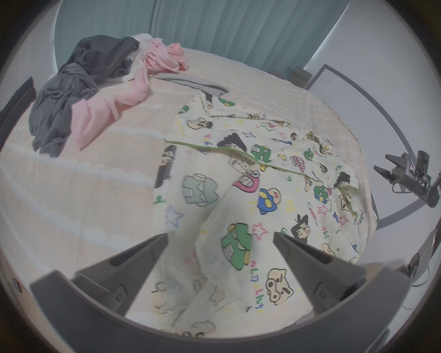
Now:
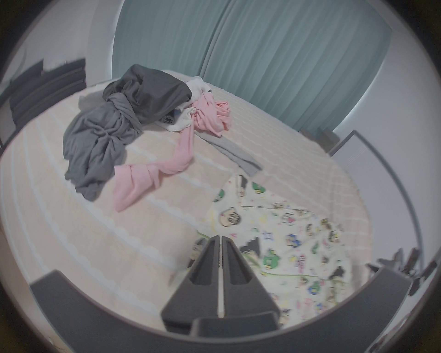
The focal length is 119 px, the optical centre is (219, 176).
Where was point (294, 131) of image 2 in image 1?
[262, 71]
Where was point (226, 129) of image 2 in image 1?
[183, 69]
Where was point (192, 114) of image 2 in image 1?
[143, 58]
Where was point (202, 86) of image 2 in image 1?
[150, 38]
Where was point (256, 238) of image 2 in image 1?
[235, 134]
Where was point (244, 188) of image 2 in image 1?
[210, 101]
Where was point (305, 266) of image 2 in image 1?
[305, 168]
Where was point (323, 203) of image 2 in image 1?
[304, 123]
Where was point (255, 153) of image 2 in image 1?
[220, 82]
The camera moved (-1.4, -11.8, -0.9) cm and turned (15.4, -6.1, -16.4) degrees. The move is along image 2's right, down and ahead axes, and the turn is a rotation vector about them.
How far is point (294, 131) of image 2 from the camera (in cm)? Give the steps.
Same point in image 1: (262, 71)
Lens distortion: too large to triangulate
Depth by eye ≈ 96.0 cm
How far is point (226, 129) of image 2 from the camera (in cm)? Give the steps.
Same point in image 1: (183, 69)
Lens distortion: too large to triangulate
Depth by eye ≈ 43.1 cm
